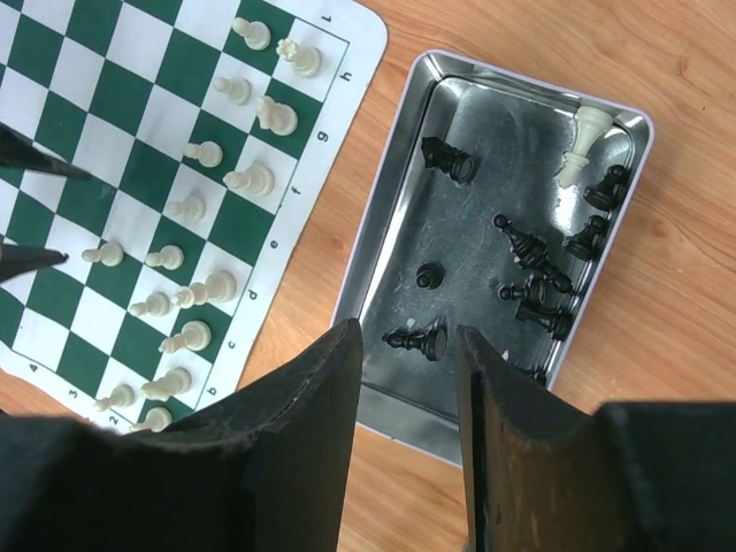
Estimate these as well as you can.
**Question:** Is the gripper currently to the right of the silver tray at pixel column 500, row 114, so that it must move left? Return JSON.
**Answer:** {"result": false}

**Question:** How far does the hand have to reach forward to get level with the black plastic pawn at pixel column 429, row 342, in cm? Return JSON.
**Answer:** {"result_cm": 7.0}

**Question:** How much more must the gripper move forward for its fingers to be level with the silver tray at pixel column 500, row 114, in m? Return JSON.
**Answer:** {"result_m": 0.157}

